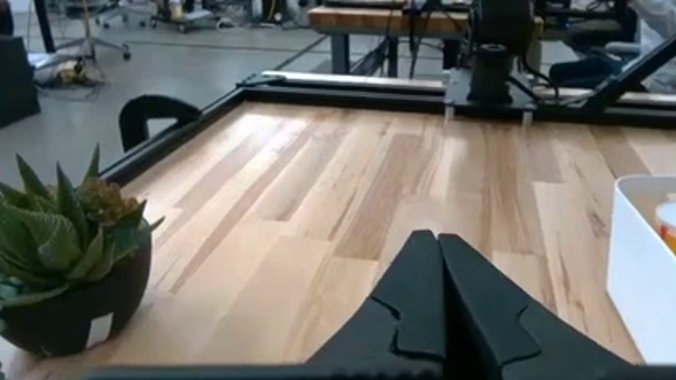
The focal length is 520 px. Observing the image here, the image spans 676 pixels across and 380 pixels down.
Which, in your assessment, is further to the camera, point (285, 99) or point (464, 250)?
point (285, 99)

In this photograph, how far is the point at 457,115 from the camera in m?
0.74

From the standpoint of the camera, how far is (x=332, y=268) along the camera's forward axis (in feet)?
1.36

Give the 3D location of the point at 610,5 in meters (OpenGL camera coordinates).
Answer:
(0.908, 0.614, -1.621)

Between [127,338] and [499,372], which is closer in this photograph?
[499,372]

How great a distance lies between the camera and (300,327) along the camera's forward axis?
0.35m

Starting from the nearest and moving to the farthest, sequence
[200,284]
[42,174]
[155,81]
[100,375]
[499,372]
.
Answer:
1. [100,375]
2. [499,372]
3. [200,284]
4. [42,174]
5. [155,81]

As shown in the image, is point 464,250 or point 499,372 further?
point 464,250

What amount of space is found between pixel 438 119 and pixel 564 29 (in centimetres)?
198.7

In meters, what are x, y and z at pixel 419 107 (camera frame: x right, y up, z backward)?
(0.121, 0.122, -0.755)

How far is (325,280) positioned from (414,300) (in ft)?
1.08

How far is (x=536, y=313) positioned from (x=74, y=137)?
3.30m

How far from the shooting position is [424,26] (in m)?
1.70

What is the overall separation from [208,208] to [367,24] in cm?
137.6

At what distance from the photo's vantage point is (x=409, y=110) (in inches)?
29.93

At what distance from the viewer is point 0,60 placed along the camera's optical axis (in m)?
3.13

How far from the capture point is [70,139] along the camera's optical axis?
2.99 metres

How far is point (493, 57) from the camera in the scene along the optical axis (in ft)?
2.28

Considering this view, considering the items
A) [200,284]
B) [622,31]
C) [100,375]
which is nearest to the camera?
[100,375]

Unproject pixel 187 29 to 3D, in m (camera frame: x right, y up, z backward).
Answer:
(-1.522, 1.644, -5.461)

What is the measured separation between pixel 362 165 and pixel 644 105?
43.6cm

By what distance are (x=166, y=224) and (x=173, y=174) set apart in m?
0.11

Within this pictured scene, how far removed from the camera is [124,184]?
21.81 inches
